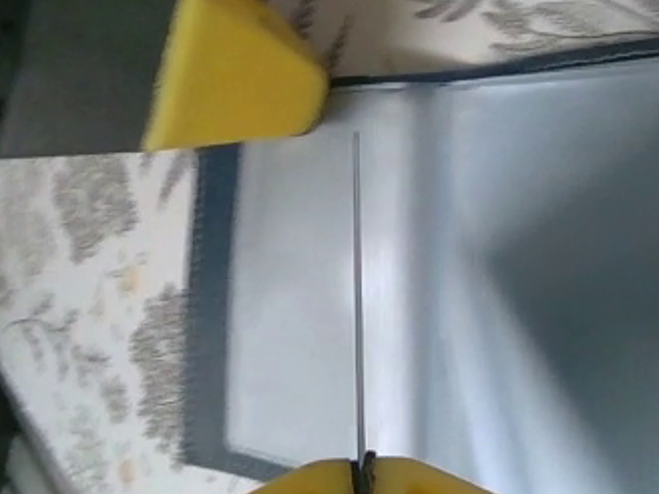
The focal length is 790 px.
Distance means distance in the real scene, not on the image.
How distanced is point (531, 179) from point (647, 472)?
0.201ft

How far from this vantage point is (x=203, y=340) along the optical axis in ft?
0.797

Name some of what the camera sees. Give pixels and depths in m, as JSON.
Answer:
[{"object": "card", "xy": [358, 302], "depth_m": 0.200}]

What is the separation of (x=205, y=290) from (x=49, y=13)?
0.344 ft

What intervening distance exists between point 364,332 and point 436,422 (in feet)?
0.096

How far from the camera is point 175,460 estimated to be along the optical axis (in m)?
0.277

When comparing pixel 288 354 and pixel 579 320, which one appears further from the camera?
pixel 288 354

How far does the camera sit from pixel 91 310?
1.067 ft

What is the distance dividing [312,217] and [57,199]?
18.1 centimetres

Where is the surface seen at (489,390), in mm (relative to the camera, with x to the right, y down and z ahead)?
(35, 31, 174)

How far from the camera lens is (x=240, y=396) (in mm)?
232

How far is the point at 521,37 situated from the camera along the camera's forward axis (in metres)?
0.169

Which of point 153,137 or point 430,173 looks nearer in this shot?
point 153,137

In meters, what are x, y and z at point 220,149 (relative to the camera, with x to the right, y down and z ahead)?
(-0.033, -0.029, 0.236)

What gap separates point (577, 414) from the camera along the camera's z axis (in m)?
0.156

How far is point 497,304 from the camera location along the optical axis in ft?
0.554

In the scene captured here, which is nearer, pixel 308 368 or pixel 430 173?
pixel 430 173

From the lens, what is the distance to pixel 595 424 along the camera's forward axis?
0.503 feet
